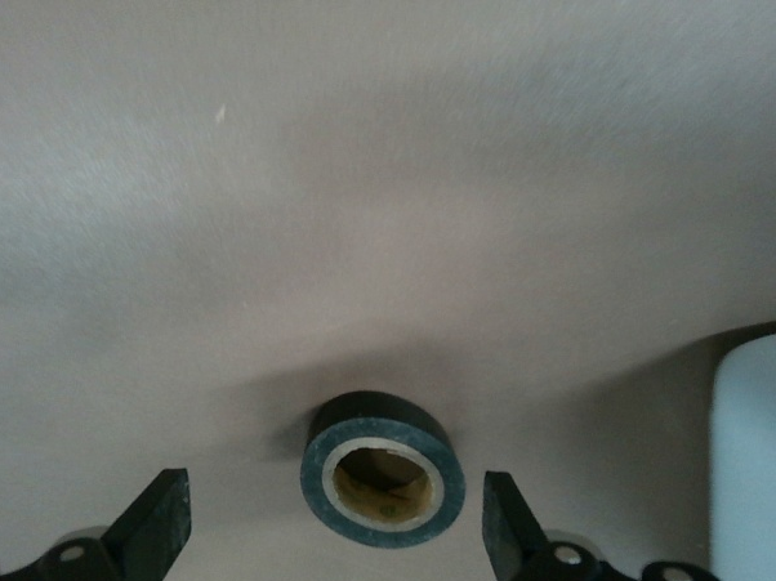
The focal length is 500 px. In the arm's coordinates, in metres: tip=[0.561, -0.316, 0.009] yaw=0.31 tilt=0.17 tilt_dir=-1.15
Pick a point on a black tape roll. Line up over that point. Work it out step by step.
Black tape roll: pixel (382, 477)
Spot straight below the gripper: (336, 503)
Offset right in the picture ≈ 0.015 m
Offset up in the picture ≈ 0.001 m
Picture right, in the arm's axes = (cos(yaw), sin(yaw)) = (cos(0.31), sin(0.31)) = (0.952, 0.305)
Picture up, in the arm's axes = (-sin(yaw), cos(yaw)) = (-0.305, 0.952)
Move = offset right × picture right + offset up × picture up = 0.015 × (0.952, 0.305) + 0.001 × (-0.305, 0.952) = (0.014, 0.006) m
Target = tip + move = (0.561, -0.316) + (0.014, 0.006) = (0.575, -0.310) m
Length of the move = √(0.014² + 0.006²) = 0.015 m
Lined up before moving (within 0.02 m)? 0.015 < 0.02, so yes
